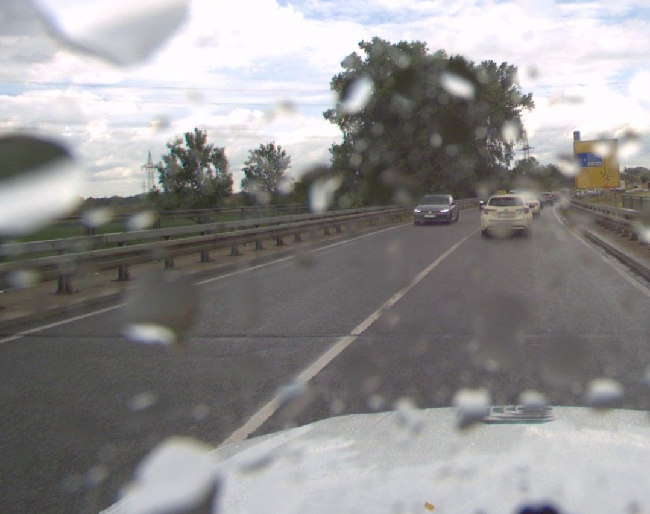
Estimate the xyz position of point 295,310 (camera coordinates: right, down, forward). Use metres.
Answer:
(-0.30, 0.69, 8.44)

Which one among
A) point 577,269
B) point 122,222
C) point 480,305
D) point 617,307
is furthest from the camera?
point 122,222

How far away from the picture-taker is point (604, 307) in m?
7.13

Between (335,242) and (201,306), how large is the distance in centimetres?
1034

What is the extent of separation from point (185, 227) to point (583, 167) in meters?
43.4

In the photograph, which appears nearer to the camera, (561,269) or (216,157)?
(561,269)

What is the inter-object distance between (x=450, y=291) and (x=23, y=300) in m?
6.05

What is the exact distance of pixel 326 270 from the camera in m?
12.5

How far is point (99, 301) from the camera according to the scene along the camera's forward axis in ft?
32.7

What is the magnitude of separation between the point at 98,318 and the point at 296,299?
2427mm

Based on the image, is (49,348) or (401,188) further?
(401,188)

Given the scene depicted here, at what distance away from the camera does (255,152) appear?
2502 inches

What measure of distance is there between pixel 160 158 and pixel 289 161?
15.8 meters

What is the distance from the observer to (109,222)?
13050 mm

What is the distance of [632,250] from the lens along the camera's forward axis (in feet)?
41.3

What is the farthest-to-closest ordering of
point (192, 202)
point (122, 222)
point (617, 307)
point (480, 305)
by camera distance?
point (192, 202) → point (122, 222) → point (480, 305) → point (617, 307)

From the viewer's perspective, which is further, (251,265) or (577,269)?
(251,265)

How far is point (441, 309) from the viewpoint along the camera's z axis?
769 cm

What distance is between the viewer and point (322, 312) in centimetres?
803

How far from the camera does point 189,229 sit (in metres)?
13.5

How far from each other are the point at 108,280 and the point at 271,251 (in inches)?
192

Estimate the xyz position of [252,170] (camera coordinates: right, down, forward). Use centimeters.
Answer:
(-679, -901, 6493)

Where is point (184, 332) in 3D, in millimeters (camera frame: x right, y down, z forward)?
(-1471, 814, 7625)
